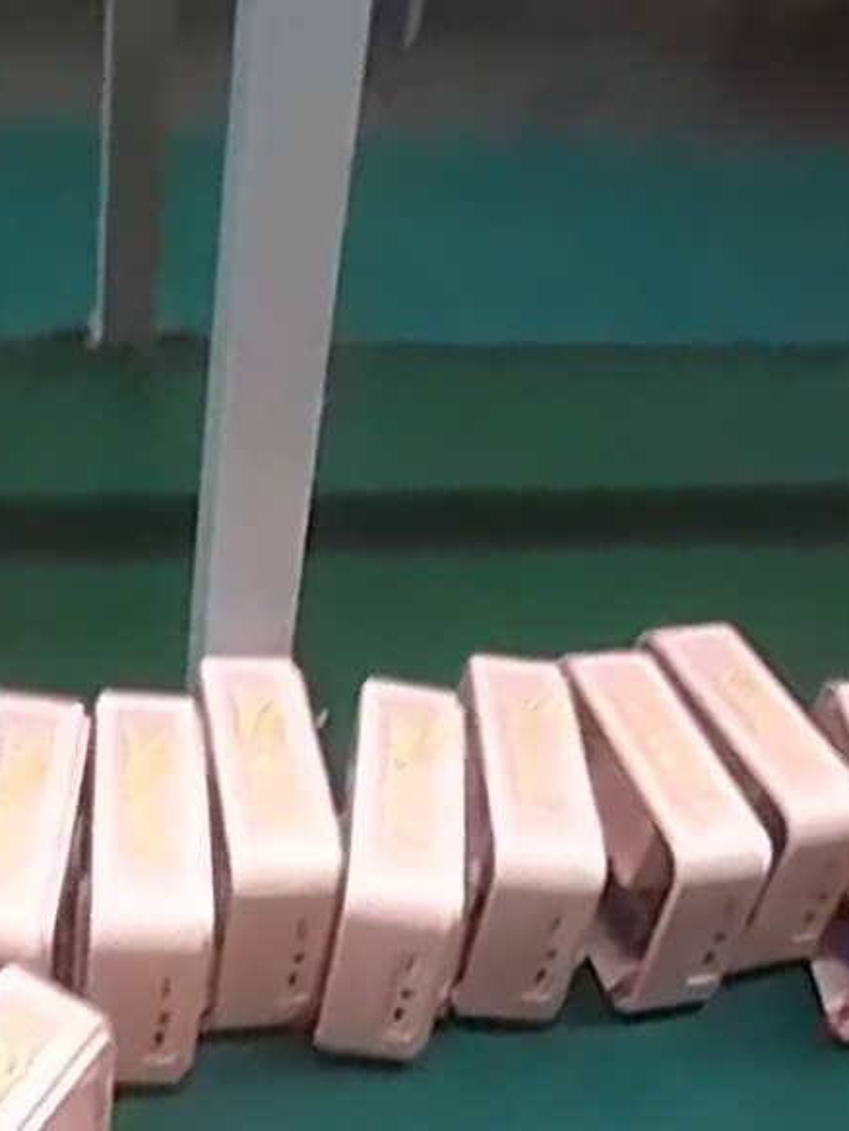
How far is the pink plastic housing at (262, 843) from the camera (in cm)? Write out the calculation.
Endpoints: (266, 657), (278, 1025)
Actual span: about 14.7 cm
Apparent span = sqrt((278 - 266)^2 + (1025 - 657)^2) = 368 px
Focal length: about 1540 px
Distance from the camera = focal length * actual span / apparent span = 1540 * 14.7 / 368 = 61.5 cm
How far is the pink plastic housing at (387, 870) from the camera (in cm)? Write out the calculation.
Endpoints: (427, 686), (377, 1057)
Actual span: about 15.0 cm
Apparent span = sqrt((427 - 377)^2 + (1057 - 686)^2) = 374 px
Distance from the camera = focal length * actual span / apparent span = 1540 * 15.0 / 374 = 61.8 cm
